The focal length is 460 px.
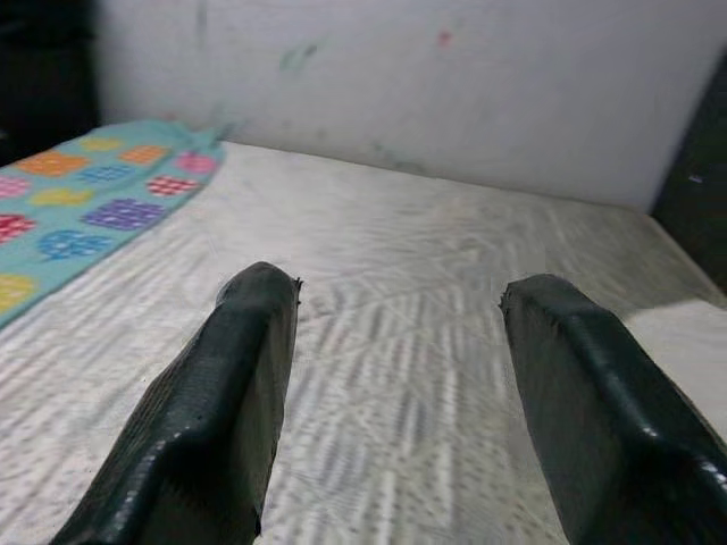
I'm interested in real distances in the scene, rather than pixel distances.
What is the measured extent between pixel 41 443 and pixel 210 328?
600mm

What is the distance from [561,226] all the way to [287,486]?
1005 millimetres

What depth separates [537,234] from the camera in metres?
1.172

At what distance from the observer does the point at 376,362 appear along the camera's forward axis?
2.293ft

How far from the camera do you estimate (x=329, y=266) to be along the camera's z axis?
0.926 meters

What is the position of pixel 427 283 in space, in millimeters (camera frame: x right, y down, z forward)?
(128, 32, 913)

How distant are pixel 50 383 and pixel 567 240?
1100 mm

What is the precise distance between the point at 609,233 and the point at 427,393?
840mm

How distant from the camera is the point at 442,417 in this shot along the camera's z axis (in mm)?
625

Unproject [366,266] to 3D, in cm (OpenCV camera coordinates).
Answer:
(0.7, -0.2, 94.2)

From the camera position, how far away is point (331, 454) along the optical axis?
553 millimetres

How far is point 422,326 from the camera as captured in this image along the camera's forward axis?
79.1cm

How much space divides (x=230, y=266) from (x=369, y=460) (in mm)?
483

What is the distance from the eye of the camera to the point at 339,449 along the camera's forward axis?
22.07 inches

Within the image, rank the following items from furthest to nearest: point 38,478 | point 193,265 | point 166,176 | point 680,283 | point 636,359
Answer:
point 166,176, point 680,283, point 193,265, point 38,478, point 636,359

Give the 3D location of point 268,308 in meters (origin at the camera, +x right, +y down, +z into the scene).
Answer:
(-0.015, 0.007, 0.076)

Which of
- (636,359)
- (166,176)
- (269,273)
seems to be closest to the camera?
(636,359)

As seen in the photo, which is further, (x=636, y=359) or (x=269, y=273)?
(x=269, y=273)

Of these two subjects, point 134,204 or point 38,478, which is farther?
point 134,204

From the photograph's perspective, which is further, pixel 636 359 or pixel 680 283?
pixel 680 283

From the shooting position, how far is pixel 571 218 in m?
1.287

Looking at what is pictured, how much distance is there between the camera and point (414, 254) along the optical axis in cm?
100.9
